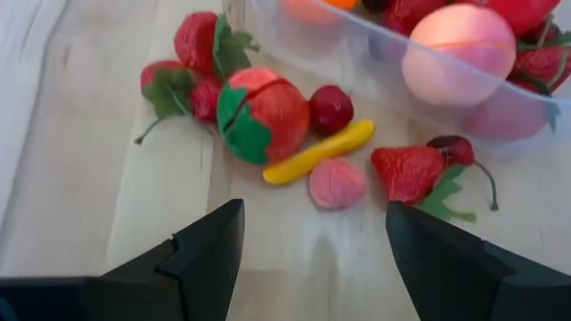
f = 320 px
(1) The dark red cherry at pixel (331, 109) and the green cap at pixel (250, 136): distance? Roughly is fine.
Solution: A straight line from the dark red cherry at pixel (331, 109) to the green cap at pixel (250, 136) would be 2 inches long.
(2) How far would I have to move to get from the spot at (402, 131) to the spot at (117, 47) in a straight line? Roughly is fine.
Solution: The distance of the spot at (402, 131) from the spot at (117, 47) is about 7 inches.
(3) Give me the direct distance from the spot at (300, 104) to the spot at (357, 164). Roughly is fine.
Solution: A string stretched from the spot at (300, 104) to the spot at (357, 164) would measure 2 inches.
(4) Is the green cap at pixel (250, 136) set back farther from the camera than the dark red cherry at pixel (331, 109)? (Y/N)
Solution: N
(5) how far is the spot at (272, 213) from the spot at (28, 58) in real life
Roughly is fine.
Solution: The 3D distance between the spot at (28, 58) and the spot at (272, 213) comes to 6 inches.
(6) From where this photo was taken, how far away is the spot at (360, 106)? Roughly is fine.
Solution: The scene depth at the spot at (360, 106) is 7 inches.
